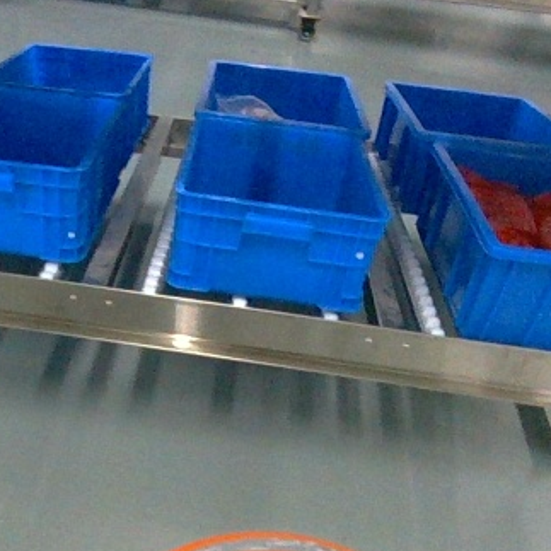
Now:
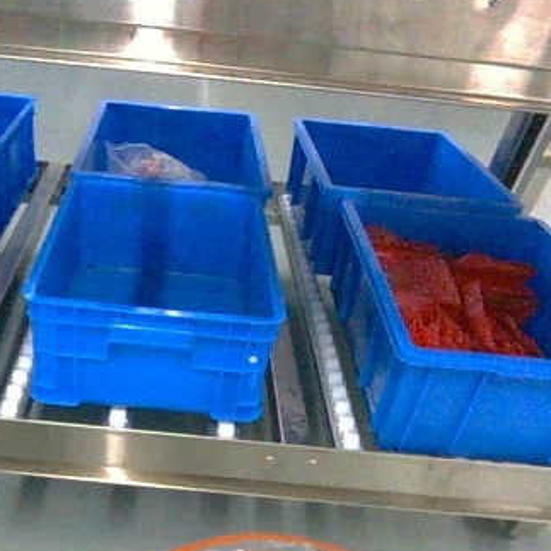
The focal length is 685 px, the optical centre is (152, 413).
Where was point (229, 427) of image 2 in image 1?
[333, 316]
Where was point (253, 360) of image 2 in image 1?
[360, 256]
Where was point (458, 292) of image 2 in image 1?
[535, 224]
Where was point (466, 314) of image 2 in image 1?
[541, 242]
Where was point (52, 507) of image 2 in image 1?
[160, 403]
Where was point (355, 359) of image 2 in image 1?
[439, 277]
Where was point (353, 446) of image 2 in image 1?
[440, 335]
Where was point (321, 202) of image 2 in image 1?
[412, 148]
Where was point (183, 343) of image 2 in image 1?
[304, 236]
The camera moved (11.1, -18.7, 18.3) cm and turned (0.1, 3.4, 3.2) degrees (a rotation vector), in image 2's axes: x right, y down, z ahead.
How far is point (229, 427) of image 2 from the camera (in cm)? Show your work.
In image 1: (333, 316)
Lens distortion: small
Without the rotation = (333, 316) rotated by (-0.1, -3.4, -3.2) degrees = (285, 310)
Shift in y = 310 - 427 = -117 px
Pixels from centre = 310 - 413 = -103 px
Depth = (focal length * move down - pixels from centre * move ahead) / shift = (685 * (-18.7) - (-103) * 18.3) / (-117) = (-12809.5 - (-1884.9)) / (-117) = -10924.6 / (-117) = 93.4 cm
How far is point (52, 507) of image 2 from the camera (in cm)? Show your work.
In image 1: (160, 403)
Lens distortion: small
Without the rotation = (160, 403) rotated by (-0.1, -3.4, -3.2) degrees = (119, 405)
Shift in y = 405 - 507 = -102 px
Pixels from centre = 405 - 413 = -8 px
Depth = (focal length * move down - pixels from centre * move ahead) / shift = (685 * (-18.7) - (-8) * 18.3) / (-102) = (-12809.5 - (-146.4)) / (-102) = -12663.1 / (-102) = 124.1 cm
